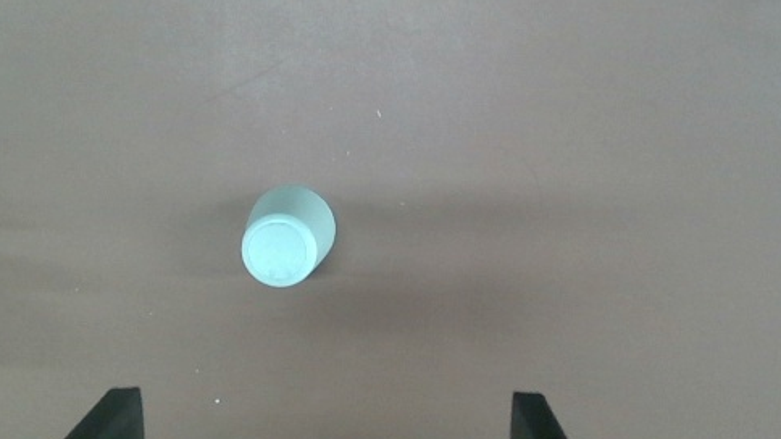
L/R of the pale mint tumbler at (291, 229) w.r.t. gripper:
left
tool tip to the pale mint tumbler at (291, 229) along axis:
29.6 cm
